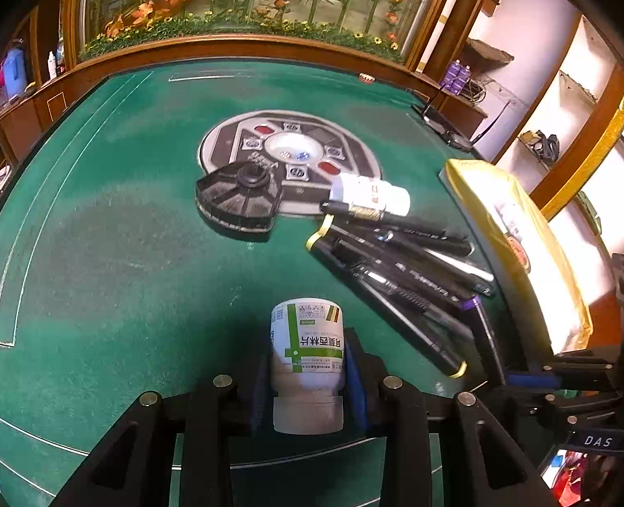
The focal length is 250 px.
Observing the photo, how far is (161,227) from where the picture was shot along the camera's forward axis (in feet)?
0.536

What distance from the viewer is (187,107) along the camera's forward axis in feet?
0.887

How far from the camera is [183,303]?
0.138 m

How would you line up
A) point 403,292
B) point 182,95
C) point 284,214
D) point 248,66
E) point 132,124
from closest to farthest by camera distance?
point 403,292
point 284,214
point 132,124
point 182,95
point 248,66

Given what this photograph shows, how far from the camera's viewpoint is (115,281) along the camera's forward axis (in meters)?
0.132

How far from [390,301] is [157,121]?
33.1 cm

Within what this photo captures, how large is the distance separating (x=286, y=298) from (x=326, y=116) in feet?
0.929

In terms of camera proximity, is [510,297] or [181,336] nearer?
[181,336]

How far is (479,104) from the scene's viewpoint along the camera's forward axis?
3.974 ft

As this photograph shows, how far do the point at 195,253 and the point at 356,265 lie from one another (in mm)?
108

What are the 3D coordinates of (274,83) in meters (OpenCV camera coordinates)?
(-0.063, -0.304, 0.370)

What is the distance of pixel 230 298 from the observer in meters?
0.148

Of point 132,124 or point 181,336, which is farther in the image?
point 132,124

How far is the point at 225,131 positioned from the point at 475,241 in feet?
1.024

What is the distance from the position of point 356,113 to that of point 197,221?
0.318m

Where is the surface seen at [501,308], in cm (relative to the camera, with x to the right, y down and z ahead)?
(20.0, 5.4, 20.3)

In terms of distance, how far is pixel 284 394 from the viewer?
89 mm

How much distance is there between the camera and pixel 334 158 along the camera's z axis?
0.843 feet

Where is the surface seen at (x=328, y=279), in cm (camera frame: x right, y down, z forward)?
(1.2, 1.8, 17.3)

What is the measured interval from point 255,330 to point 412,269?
4.43 inches

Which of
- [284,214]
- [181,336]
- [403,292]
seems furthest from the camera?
[284,214]

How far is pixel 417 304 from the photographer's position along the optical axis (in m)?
0.154

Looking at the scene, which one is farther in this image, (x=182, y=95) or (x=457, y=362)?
(x=182, y=95)
